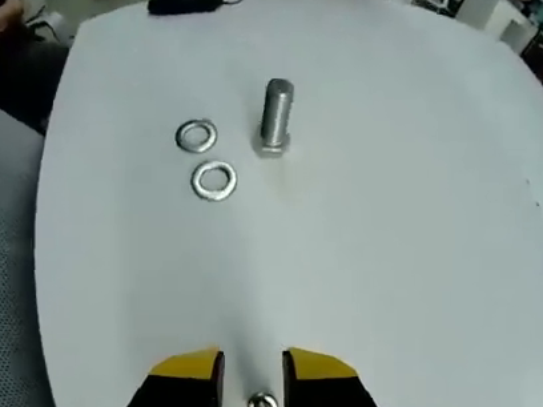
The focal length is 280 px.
(1) Depth-wise, point column 349, row 80 or the white worktop at column 423, row 216: which comes first?
Solution: The white worktop at column 423, row 216
(2) So is the computer mouse at column 182, row 0 further from the camera than 70 centimeters, would you say? Write 1 for yes and 0 for no.
Solution: 0
(3) Range to the washer at column 214, row 165? In centimetres, please.
Solution: 22.4 centimeters
(4) Between point column 260, row 28 and the stud at column 276, row 117, what's closest to the camera?
Solution: The stud at column 276, row 117
